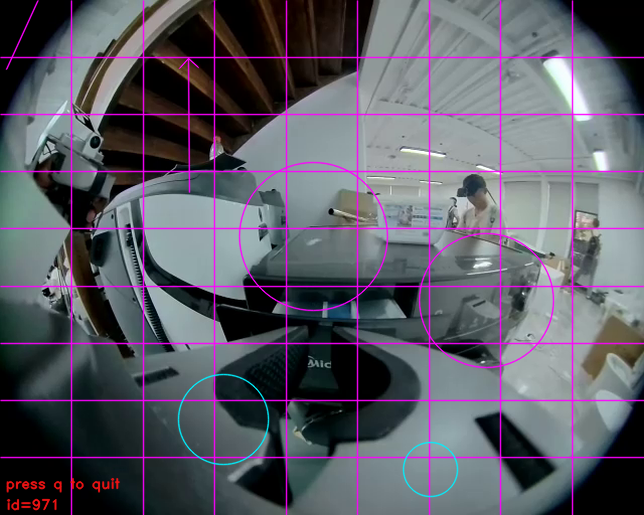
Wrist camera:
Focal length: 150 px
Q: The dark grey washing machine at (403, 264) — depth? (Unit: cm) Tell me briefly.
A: Looks like 18.7 cm.
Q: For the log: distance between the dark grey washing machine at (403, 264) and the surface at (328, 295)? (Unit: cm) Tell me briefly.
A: Around 10.6 cm.
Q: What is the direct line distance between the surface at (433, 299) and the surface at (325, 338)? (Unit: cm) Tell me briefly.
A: ~13.4 cm
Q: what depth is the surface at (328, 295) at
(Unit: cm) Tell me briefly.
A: I'd estimate 17.0 cm.
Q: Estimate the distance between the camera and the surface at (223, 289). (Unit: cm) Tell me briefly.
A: It's 35.2 cm away.
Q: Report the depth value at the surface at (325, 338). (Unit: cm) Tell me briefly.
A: Roughly 10.8 cm from the viewpoint.
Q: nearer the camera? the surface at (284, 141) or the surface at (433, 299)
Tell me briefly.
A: That would be the surface at (433, 299).
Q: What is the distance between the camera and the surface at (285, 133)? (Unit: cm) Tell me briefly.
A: 125.4 cm or so.
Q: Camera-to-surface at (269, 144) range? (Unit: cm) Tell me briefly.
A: Roughly 128.0 cm from the viewpoint.
